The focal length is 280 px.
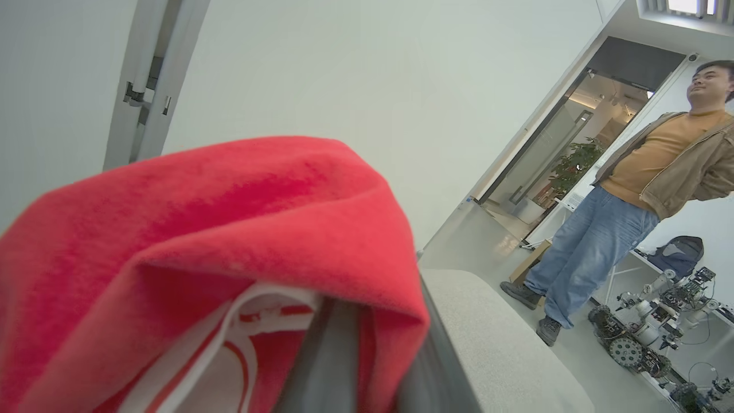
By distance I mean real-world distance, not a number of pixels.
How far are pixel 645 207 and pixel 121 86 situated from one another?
2.44 m

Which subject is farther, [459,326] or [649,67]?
[649,67]

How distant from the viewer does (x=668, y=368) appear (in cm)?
212.0

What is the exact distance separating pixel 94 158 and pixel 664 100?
4453mm

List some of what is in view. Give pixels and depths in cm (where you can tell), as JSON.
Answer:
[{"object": "seat", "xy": [493, 333], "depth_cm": 67.6}, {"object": "clothing", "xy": [201, 218]}, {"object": "person", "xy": [631, 201], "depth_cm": 169.8}]

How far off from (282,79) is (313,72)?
0.06 m

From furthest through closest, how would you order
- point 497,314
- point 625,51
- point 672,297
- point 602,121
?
point 602,121, point 625,51, point 672,297, point 497,314

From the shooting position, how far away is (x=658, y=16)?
2.51 meters

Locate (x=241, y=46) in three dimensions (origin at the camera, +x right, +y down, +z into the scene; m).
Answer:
(-0.220, -0.281, 0.490)

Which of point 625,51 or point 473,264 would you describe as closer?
point 473,264

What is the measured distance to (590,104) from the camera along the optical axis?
368.0cm

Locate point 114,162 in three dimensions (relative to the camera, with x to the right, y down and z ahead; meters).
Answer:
(-0.460, -0.080, 0.500)

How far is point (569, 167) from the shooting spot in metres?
3.79

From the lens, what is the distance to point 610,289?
8.881 ft

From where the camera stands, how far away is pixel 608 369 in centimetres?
194.8

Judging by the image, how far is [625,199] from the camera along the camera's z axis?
172.2 centimetres

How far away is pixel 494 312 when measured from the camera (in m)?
0.77

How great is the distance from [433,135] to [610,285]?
309.4cm
